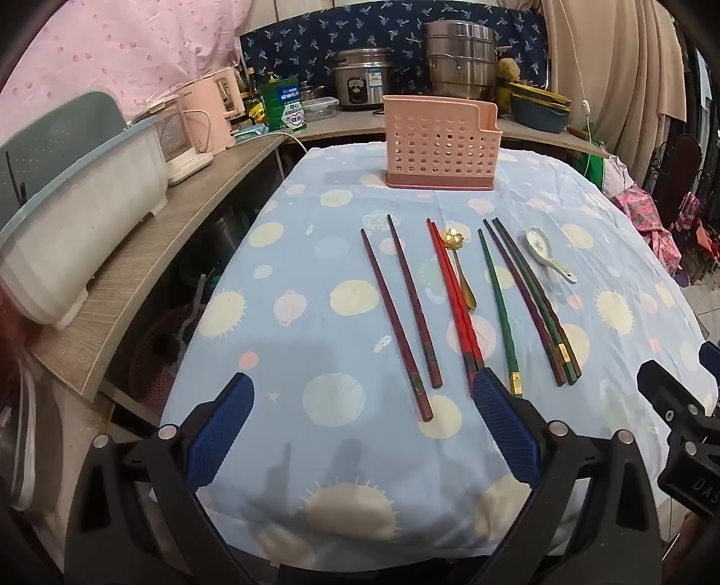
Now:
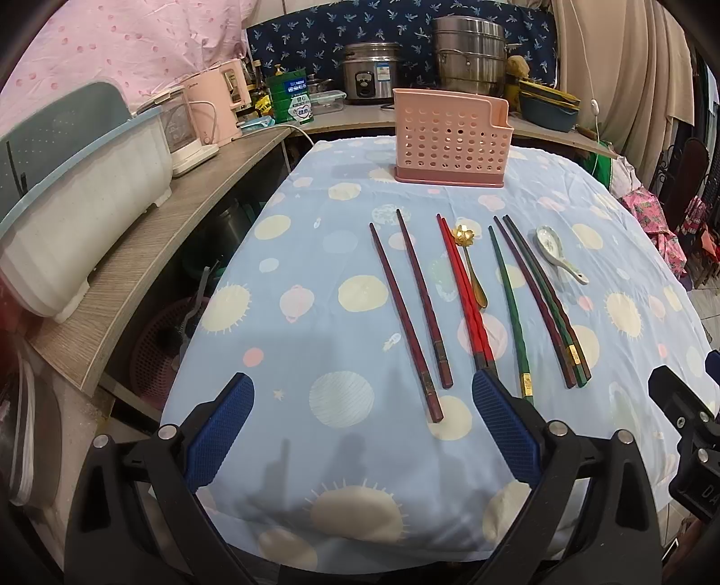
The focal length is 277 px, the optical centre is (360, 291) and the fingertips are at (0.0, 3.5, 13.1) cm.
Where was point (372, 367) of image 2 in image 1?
[362, 368]
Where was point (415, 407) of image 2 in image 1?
[407, 407]
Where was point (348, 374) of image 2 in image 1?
[340, 376]
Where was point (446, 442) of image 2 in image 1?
[437, 440]
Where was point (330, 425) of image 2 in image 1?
[323, 425]
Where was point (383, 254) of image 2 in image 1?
[374, 259]
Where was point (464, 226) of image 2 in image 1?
[453, 229]
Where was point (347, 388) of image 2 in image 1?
[339, 389]
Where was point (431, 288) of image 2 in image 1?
[420, 291]
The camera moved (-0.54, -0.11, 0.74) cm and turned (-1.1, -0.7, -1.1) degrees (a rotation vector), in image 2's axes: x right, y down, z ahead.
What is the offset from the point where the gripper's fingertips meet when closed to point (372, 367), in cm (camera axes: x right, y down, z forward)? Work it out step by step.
In image 1: (362, 368)
Lens distortion: small
With the camera's turn undone = (362, 368) rotated by (1.1, 0.7, 1.1) degrees = (364, 362)
Parallax in x = 364 - 372 = -8 px, too small to triangulate
Depth by eye ≈ 21.2 cm
Right of the camera = (x - centre x) * depth / focal length = (372 - 360) * 21.2 / 277 = 0.9 cm
Down from the camera = (y - centre y) * depth / focal length = (367 - 291) * 21.2 / 277 = 5.8 cm
From the fingertips = (right, down, depth) - fingertips = (0.9, 5.8, 21.2) - (0.0, 3.5, 13.1) = (0.9, 2.3, 8.1) cm
Between the fingers? no
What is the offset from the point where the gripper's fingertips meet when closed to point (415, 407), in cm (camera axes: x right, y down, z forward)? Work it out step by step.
In image 1: (407, 407)
Lens distortion: small
With the camera's turn undone = (407, 407) rotated by (1.1, 0.7, 1.1) degrees = (408, 402)
Parallax in x = 408 - 415 = -7 px, too small to triangulate
Depth by eye ≈ 18.6 cm
Right of the camera ≈ 3.9 cm
Down from the camera ≈ 8.4 cm
From the fingertips = (right, down, depth) - fingertips = (3.9, 8.4, 18.6) - (0.0, 3.5, 13.1) = (3.9, 4.9, 5.5) cm
Between the fingers? no
